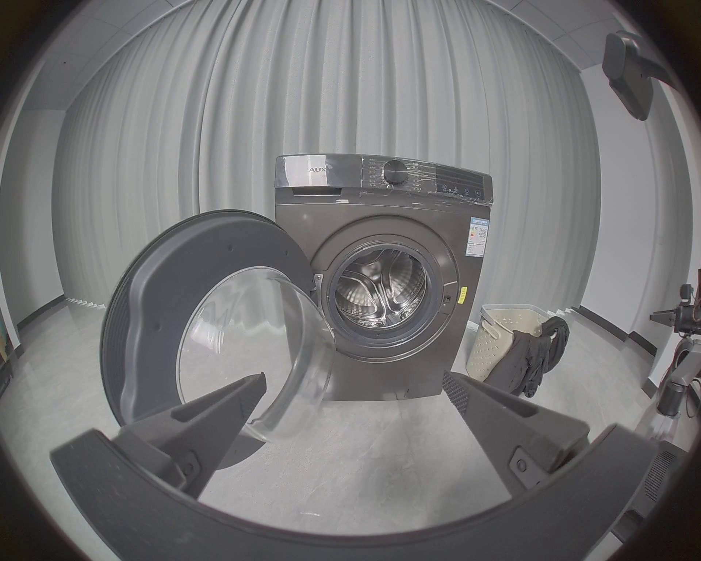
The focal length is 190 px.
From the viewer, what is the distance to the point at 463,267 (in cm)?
49.9

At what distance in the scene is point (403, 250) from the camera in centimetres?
48.6

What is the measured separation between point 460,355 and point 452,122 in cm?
130.9

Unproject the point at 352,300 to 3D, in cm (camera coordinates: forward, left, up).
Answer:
(62.3, -0.6, -6.6)

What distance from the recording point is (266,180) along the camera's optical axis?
861 mm

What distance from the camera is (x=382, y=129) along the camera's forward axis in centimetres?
78.5

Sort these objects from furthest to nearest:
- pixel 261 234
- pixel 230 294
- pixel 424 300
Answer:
pixel 424 300, pixel 261 234, pixel 230 294

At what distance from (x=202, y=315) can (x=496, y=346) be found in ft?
2.949

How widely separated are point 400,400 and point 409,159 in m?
0.849

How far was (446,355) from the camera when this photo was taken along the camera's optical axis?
0.605 metres

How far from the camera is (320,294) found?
528 mm

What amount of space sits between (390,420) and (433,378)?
0.229 m

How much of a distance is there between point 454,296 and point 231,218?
587 mm

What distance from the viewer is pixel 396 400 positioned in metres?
0.687

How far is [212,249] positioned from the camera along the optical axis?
198mm

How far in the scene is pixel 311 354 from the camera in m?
0.411

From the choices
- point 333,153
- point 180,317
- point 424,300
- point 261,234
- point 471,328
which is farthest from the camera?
point 471,328

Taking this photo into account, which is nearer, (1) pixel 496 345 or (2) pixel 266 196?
(1) pixel 496 345

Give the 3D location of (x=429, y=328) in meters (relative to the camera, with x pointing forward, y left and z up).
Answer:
(0.569, -0.256, -0.155)

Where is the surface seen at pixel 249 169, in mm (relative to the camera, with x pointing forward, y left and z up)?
(829, 526, 578)

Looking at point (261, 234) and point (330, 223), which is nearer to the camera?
point (261, 234)

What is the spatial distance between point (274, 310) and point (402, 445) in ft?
2.034

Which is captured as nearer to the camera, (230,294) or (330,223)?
(230,294)
